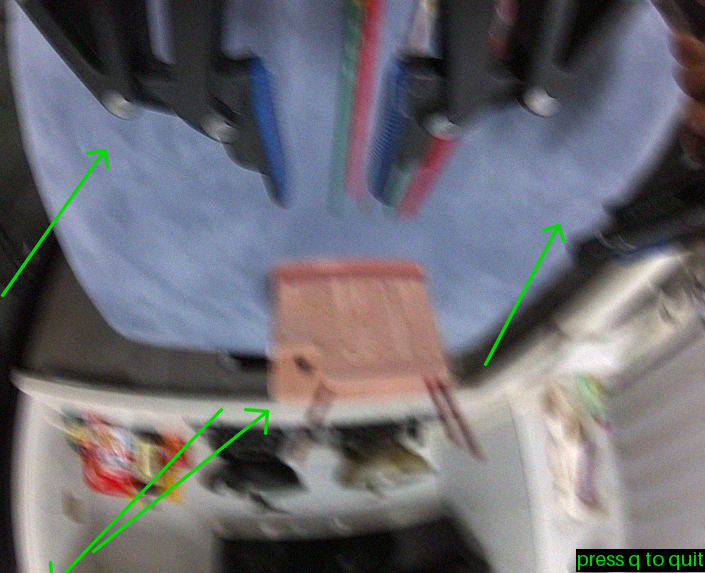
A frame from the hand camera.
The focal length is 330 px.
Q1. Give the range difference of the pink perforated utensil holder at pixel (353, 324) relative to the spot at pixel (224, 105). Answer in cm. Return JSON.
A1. {"result_cm": 27.9}

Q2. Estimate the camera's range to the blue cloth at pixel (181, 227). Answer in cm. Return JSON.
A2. {"result_cm": 31.2}

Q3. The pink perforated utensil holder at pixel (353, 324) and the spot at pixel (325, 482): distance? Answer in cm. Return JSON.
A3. {"result_cm": 112.0}

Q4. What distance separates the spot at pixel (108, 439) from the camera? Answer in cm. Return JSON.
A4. {"result_cm": 77.9}

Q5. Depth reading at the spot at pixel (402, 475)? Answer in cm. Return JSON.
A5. {"result_cm": 89.2}

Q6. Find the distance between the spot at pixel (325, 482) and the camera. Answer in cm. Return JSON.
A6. {"result_cm": 118.1}

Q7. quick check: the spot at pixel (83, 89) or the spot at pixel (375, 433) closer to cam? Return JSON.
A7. {"result": "spot at pixel (83, 89)"}

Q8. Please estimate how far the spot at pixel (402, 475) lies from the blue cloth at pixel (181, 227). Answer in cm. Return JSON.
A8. {"result_cm": 91.8}

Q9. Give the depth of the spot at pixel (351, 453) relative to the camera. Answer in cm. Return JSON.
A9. {"result_cm": 109.5}

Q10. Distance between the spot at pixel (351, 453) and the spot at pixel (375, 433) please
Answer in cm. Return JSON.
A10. {"result_cm": 15.8}

